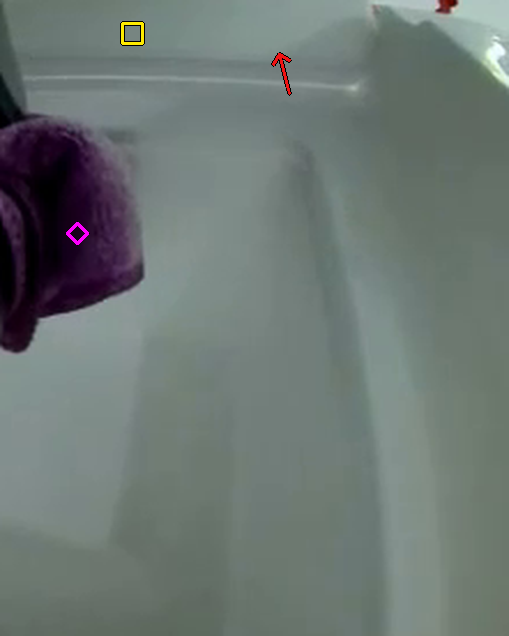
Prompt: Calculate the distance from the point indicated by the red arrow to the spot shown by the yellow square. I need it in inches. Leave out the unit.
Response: 2.1

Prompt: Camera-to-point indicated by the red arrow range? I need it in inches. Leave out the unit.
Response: 3.8

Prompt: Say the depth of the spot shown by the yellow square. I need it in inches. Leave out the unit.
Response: 3.3

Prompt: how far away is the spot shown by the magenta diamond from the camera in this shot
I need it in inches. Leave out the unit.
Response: 3.2

